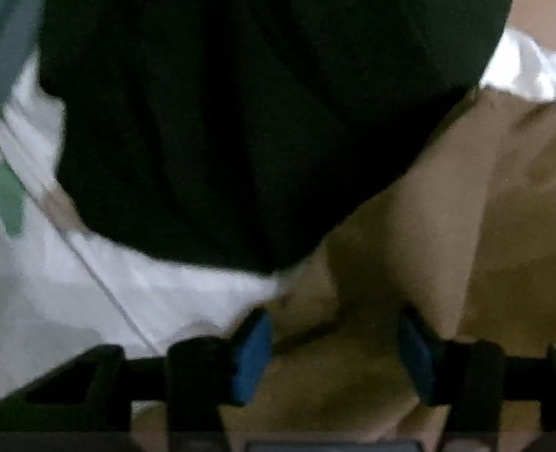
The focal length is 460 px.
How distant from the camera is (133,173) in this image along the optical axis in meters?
0.232

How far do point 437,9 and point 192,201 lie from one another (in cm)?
15.7

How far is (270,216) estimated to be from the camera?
8.15 inches

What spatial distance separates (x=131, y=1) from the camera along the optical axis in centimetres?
21.3

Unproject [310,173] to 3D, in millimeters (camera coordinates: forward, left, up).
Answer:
(209, -15, 24)

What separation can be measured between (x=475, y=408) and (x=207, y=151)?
179mm

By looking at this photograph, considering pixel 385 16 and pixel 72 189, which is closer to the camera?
pixel 385 16

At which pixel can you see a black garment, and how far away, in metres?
[265,76], 0.204 metres

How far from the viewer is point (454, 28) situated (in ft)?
0.671

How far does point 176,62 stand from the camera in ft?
0.709

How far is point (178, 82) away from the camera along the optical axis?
0.712ft

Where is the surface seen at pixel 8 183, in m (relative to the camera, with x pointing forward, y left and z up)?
(0.251, 0.173, 0.025)

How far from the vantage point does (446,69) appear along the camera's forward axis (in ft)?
0.679

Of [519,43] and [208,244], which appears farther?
[519,43]

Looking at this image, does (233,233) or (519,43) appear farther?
(519,43)

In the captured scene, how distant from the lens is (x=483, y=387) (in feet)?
0.253

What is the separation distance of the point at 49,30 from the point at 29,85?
4.7 centimetres

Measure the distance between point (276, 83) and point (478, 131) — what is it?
98 millimetres
